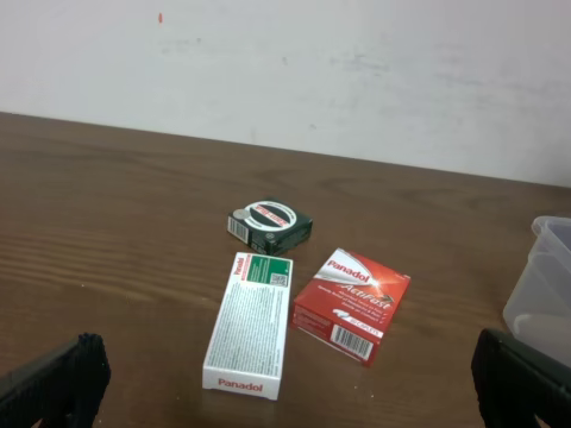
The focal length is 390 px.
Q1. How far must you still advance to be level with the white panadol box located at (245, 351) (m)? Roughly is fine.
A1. Close to 0.12 meters.

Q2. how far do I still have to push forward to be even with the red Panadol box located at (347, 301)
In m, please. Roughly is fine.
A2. Close to 0.17 meters.

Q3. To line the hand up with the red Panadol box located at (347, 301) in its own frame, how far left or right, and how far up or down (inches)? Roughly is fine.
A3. The gripper should go 2 inches right and 5 inches down.

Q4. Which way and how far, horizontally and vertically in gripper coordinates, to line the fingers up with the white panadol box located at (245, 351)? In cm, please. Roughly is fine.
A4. Shift 2 centimeters left and 12 centimeters down.

